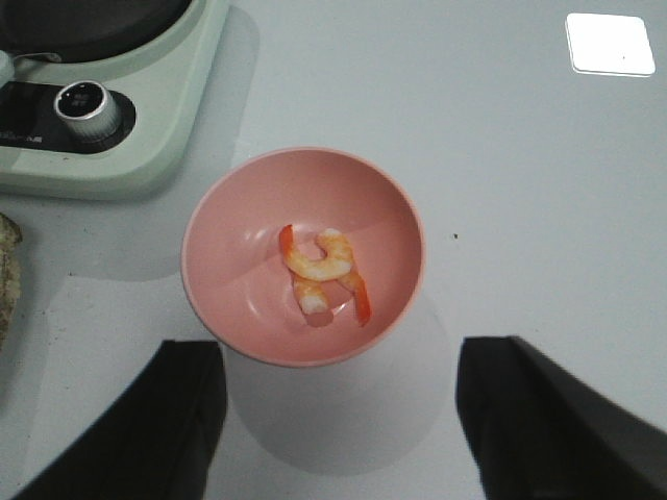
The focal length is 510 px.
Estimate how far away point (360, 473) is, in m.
0.286
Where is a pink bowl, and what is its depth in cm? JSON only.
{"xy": [316, 190], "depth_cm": 33.1}
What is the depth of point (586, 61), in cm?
42.9
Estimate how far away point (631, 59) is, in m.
0.430
